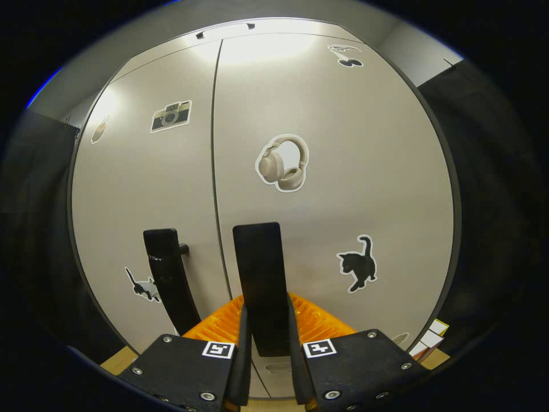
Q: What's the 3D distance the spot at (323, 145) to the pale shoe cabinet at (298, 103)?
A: Approx. 0.058m
